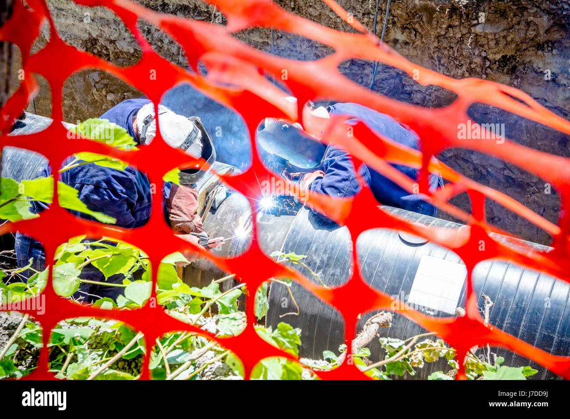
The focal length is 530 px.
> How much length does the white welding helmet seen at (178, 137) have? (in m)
0.30
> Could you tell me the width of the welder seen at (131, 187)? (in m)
0.55
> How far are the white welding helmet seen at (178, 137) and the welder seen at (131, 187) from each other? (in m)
0.30
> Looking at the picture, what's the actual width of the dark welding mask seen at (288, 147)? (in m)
0.20
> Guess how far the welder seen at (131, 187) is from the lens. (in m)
1.87
